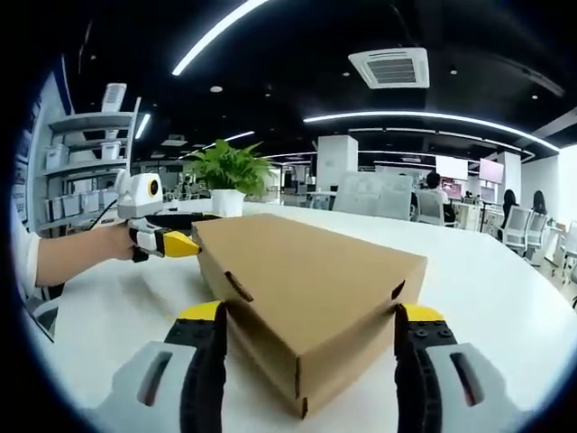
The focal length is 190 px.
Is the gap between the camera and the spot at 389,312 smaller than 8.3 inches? yes
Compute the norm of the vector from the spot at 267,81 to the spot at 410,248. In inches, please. ~127.7 inches
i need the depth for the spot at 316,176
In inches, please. 202.4 inches.
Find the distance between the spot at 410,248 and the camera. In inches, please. Maybe 17.7 inches.
